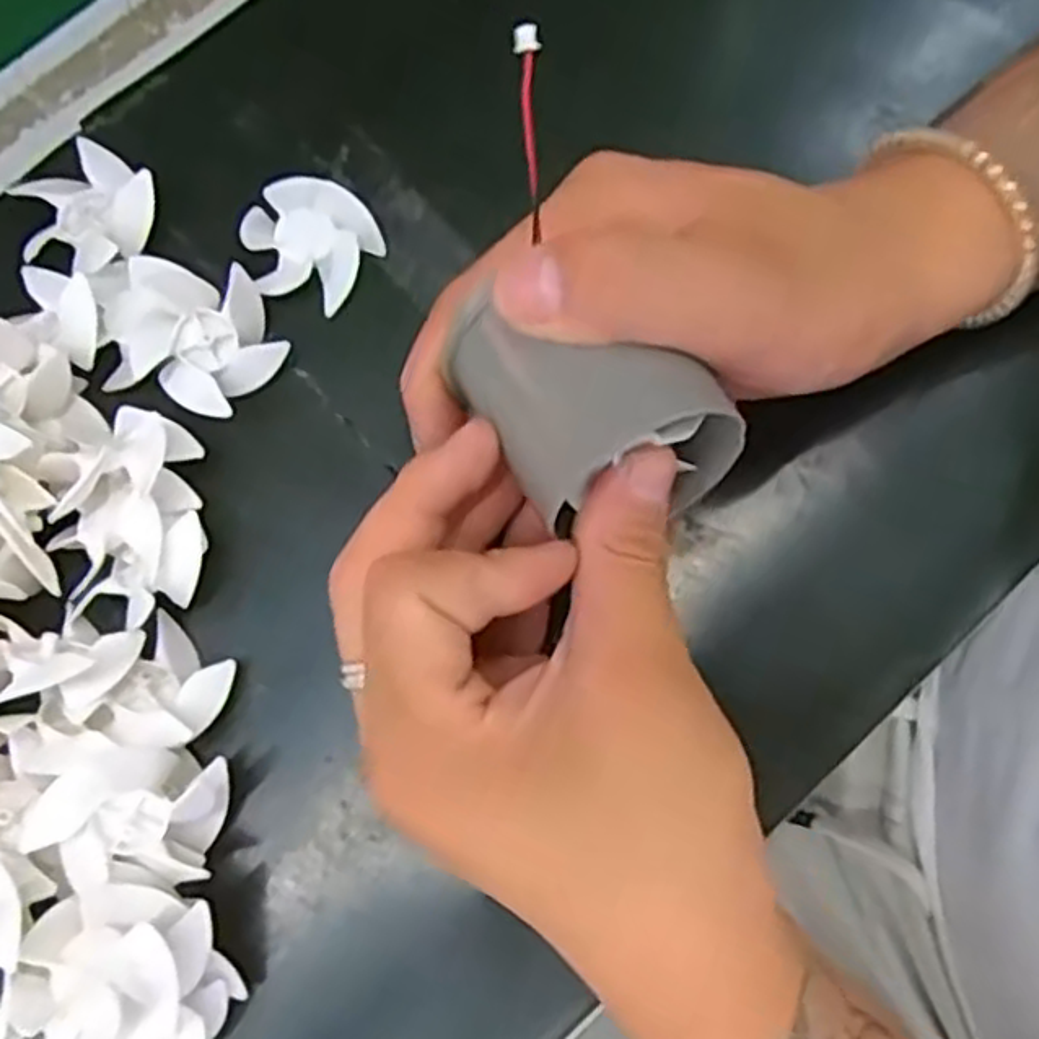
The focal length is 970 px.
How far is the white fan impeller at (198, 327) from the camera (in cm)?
28.8
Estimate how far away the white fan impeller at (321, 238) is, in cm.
29.7
